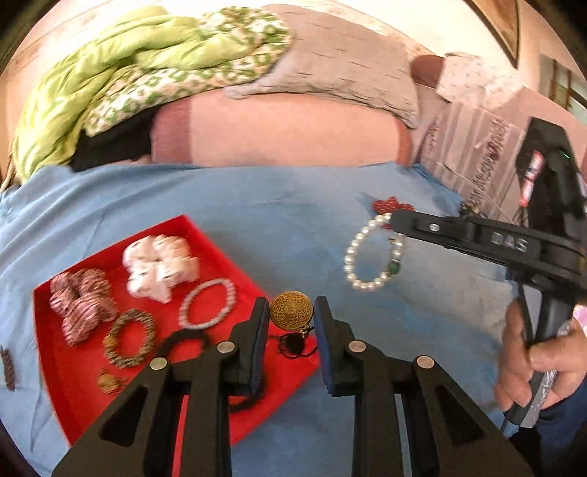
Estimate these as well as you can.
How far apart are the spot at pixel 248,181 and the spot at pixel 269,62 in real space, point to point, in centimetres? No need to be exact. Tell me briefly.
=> ~32 cm
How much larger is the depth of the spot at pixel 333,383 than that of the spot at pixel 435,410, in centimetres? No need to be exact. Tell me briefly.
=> 2 cm.
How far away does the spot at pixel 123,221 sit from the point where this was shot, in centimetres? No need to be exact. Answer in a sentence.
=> The spot at pixel 123,221 sits about 28 cm away.
